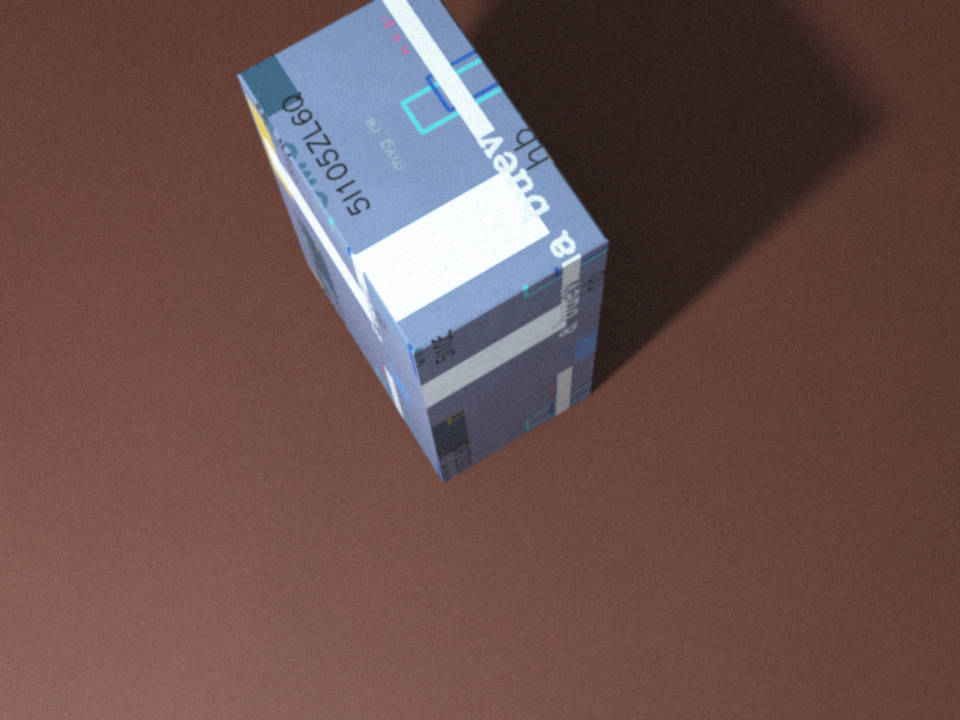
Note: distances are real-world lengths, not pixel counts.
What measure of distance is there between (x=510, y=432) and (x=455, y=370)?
0.346 feet

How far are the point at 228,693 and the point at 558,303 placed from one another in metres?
0.201

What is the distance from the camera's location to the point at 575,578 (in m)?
0.563

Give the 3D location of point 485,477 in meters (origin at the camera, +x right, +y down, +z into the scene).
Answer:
(0.002, 0.044, 0.576)

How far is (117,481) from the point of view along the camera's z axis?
0.581m

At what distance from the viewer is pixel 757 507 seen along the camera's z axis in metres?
0.569

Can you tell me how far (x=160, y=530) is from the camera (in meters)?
0.574

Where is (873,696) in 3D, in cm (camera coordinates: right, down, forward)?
(14.1, 12.0, 54.6)

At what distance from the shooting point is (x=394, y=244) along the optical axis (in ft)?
1.447

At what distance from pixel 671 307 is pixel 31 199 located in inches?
10.28

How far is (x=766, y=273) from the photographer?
1.964 ft

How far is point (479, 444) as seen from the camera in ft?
1.825

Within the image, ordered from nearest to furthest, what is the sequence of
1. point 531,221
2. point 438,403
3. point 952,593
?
point 531,221, point 438,403, point 952,593

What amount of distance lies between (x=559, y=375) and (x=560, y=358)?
19 millimetres

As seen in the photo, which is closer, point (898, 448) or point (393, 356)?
point (393, 356)

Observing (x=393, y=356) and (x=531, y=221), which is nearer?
(x=531, y=221)

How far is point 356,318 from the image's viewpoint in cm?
53.7
